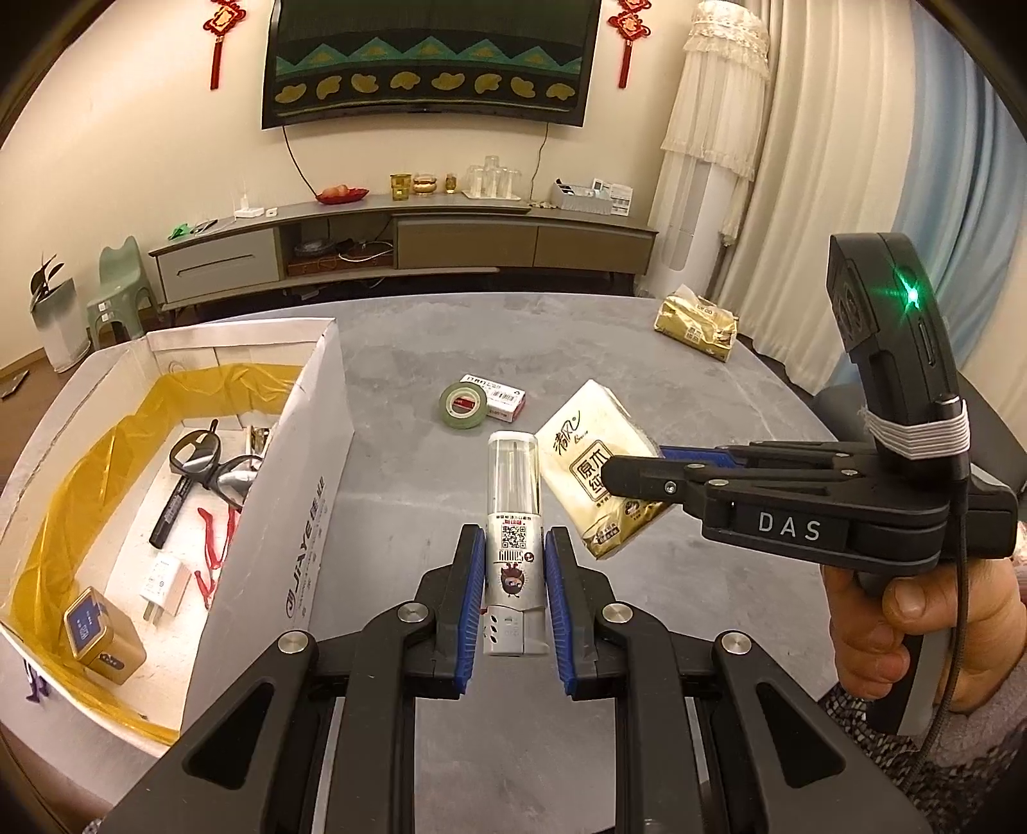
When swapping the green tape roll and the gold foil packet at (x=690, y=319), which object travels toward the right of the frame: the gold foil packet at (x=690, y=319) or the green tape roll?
The green tape roll

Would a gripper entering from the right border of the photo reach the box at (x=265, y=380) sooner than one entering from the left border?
No

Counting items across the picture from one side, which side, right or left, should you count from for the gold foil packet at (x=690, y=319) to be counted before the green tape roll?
Right

